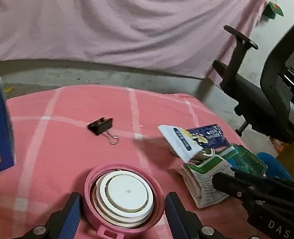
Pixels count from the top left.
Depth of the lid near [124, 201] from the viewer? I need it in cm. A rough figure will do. Approximately 10 centimeters.
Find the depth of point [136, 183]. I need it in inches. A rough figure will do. It's 5 inches away.
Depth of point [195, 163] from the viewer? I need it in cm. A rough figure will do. Estimated at 17 centimeters.
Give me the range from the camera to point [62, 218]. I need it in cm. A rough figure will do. That's 7 centimeters.
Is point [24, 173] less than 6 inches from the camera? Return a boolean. True
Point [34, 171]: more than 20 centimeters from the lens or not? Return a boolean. False
